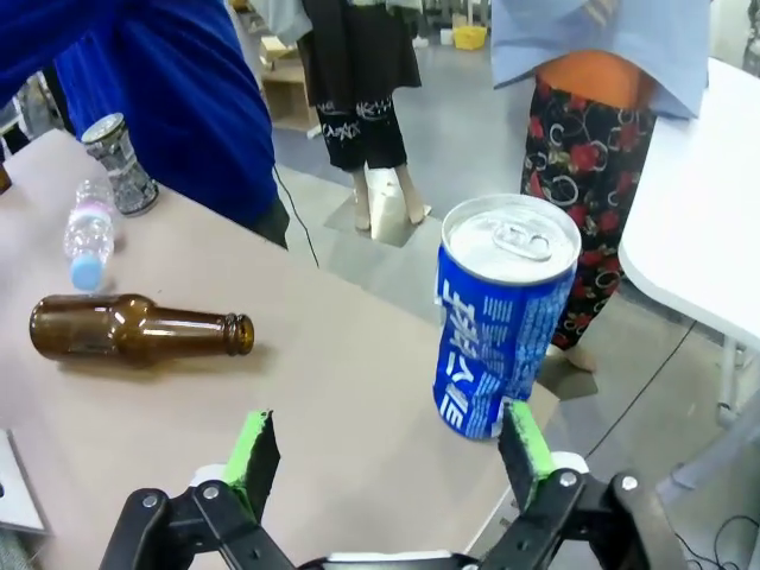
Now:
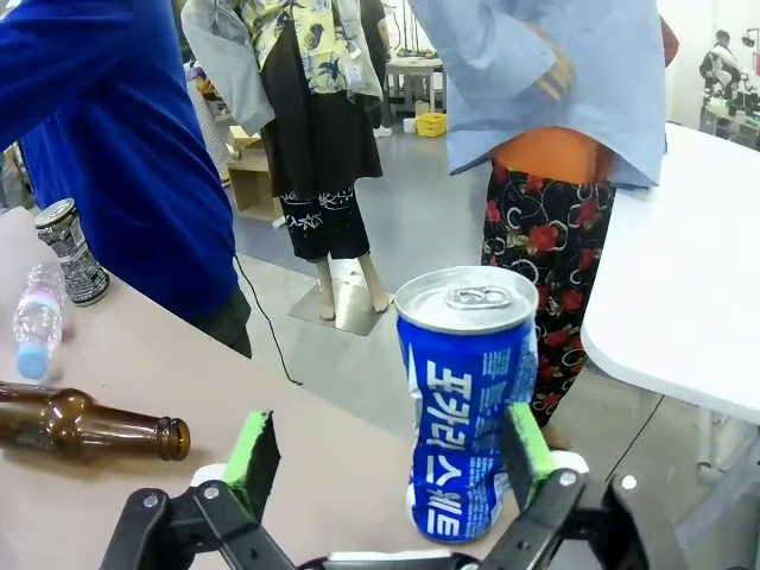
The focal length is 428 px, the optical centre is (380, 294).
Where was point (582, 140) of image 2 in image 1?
[625, 66]
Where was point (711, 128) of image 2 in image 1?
[754, 69]
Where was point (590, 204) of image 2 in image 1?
[631, 129]
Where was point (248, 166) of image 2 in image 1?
[282, 77]
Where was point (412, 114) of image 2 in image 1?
[449, 26]
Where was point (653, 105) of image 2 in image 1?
[697, 40]
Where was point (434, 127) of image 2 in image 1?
[471, 40]
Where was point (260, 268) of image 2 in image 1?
[296, 178]
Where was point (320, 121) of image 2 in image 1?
[358, 33]
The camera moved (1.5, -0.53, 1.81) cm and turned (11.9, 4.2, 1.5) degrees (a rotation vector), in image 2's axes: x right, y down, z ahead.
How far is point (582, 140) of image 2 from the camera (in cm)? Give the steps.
Same point in image 1: (625, 66)
Lens distortion: too large to triangulate
Depth by eye: about 54.3 cm
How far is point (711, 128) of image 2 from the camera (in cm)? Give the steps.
Same point in image 1: (754, 69)
Lens distortion: too large to triangulate
Depth by eye: about 312.3 cm
